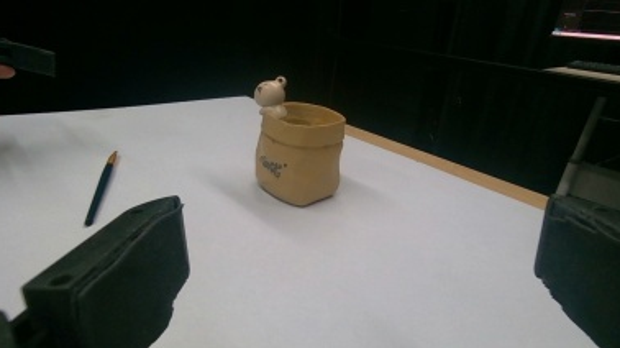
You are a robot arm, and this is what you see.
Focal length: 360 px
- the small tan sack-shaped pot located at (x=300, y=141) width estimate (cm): 7.7
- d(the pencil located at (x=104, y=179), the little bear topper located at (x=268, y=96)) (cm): 17.3
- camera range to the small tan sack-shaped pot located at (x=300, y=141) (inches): 11.8
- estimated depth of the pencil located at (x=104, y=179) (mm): 330
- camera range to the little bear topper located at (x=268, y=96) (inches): 12.3
